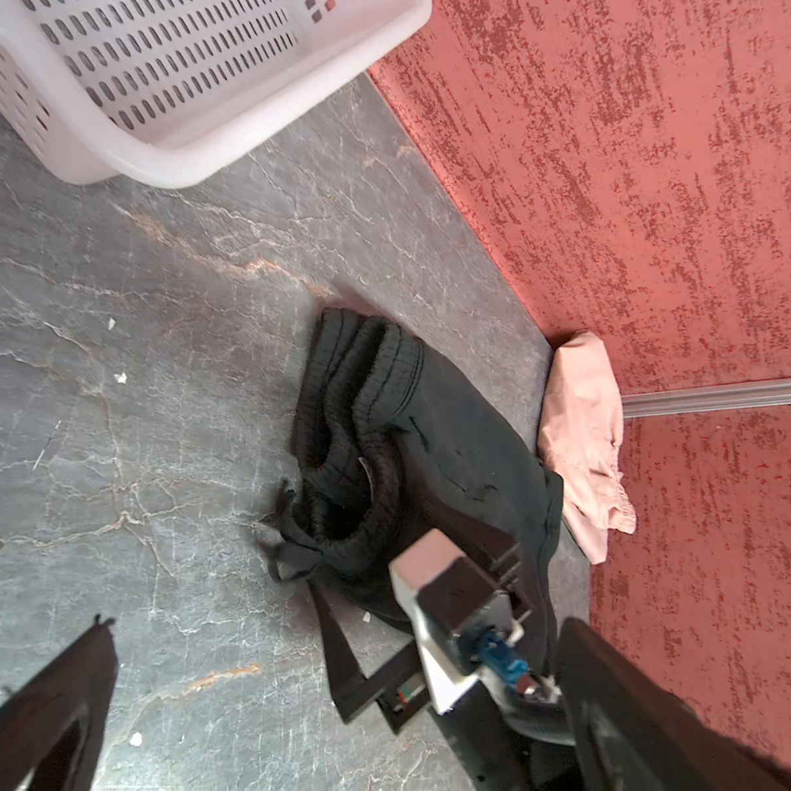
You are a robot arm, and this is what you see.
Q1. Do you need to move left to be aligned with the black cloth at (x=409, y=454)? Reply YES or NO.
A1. NO

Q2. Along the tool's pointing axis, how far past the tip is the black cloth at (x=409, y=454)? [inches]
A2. The black cloth at (x=409, y=454) is 8.8 inches ahead.

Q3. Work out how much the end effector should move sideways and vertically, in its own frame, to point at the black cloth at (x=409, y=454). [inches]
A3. The gripper should go 2.3 inches to the right and 4.1 inches down.

